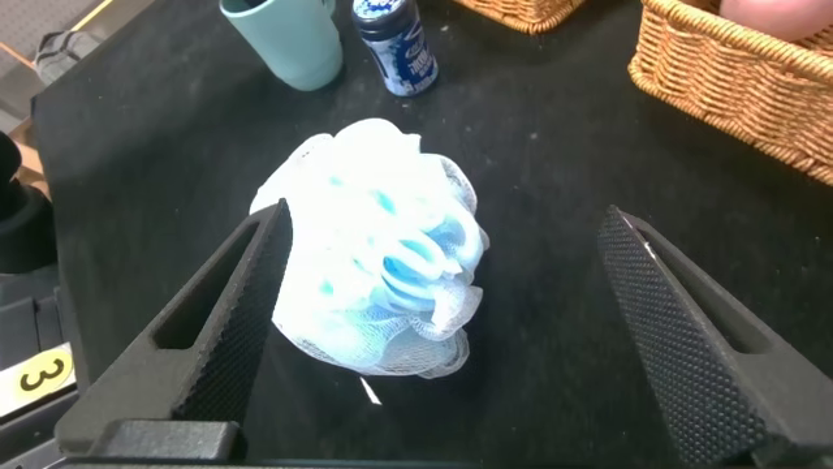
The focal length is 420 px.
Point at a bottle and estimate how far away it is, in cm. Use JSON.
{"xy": [395, 57], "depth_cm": 33.4}
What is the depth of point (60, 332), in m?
0.434
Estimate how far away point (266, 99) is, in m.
0.436
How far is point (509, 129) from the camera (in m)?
0.319
